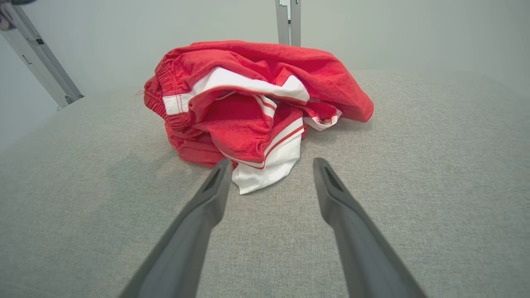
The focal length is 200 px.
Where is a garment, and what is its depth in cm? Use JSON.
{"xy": [238, 93], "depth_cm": 22.5}
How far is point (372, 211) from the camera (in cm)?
20.9
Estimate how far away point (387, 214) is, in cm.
20.6
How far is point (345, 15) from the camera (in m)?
0.633
